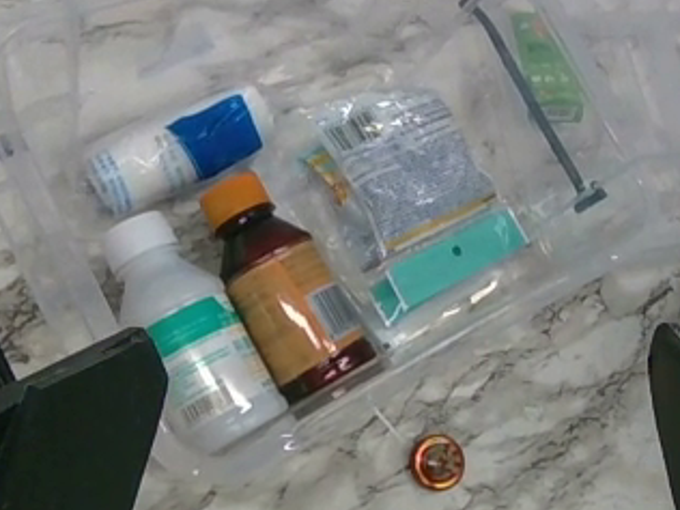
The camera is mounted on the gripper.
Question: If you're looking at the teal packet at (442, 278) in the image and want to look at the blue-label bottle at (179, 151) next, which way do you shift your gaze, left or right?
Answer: left

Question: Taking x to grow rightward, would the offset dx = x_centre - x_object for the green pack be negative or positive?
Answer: negative

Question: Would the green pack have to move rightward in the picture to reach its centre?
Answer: no

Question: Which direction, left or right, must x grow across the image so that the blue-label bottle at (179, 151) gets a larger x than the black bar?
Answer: left

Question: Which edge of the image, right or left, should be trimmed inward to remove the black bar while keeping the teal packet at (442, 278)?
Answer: right

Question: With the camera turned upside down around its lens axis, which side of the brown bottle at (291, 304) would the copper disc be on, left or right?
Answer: left

